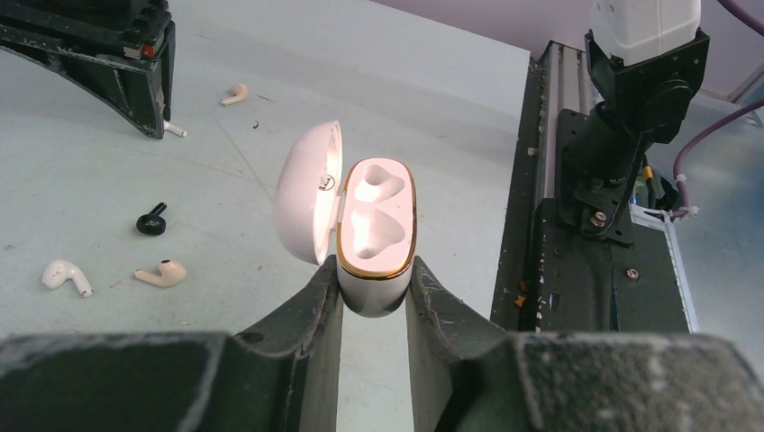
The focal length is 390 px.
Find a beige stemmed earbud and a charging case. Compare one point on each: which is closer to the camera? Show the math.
Beige stemmed earbud: pixel (170, 274), depth ≈ 25.2 cm
Charging case: pixel (364, 209), depth ≈ 11.4 cm
Compare the depths: 11.4 < 25.2
Closer to the camera: charging case
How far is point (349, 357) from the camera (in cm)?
24.5
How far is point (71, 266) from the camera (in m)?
0.25
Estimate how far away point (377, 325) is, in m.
0.26
